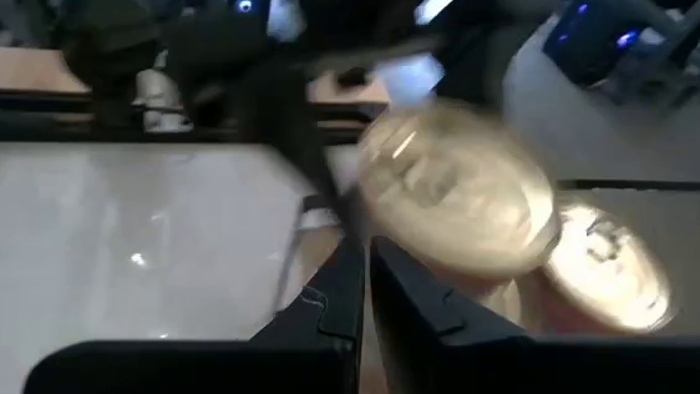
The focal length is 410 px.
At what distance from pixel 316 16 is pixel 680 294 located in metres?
2.19

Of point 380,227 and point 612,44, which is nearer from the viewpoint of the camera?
point 380,227

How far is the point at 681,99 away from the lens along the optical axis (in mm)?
3073

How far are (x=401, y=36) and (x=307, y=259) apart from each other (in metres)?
0.16

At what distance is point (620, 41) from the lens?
267.5 centimetres

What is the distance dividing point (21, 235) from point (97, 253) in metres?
0.07

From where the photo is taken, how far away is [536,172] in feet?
0.55

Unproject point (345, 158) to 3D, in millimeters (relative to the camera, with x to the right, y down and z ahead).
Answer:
(-7, -54, 570)

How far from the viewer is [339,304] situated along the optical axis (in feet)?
0.22

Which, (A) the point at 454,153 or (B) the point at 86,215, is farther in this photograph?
(B) the point at 86,215

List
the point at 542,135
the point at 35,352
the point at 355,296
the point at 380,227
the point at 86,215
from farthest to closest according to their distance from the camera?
1. the point at 542,135
2. the point at 86,215
3. the point at 35,352
4. the point at 380,227
5. the point at 355,296

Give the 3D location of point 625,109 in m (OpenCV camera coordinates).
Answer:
(1.885, -0.600, 2.774)

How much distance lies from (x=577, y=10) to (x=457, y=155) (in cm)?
334.1

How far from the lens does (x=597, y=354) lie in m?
0.04

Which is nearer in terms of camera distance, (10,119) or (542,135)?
(10,119)

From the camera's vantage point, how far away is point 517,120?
7.729 feet

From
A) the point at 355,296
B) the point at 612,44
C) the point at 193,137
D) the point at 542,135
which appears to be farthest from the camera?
the point at 612,44

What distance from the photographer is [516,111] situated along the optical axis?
2.42 m

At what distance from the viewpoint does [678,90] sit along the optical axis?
3018mm

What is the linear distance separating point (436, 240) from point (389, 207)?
0.77 inches

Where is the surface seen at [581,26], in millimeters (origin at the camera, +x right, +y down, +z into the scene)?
(1609, -1185, 2811)

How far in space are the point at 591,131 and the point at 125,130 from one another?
2.66m

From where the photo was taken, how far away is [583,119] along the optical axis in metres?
2.55
